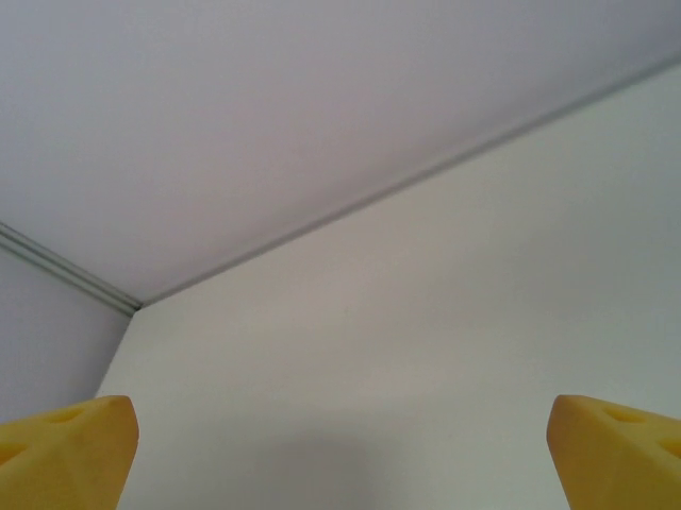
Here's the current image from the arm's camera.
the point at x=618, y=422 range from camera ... 3.0 inches.
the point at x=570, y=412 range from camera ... 3.4 inches.
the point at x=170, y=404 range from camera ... 24.8 inches.
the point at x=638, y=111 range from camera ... 15.8 inches.
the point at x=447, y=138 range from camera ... 21.9 inches.
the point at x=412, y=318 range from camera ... 17.2 inches.
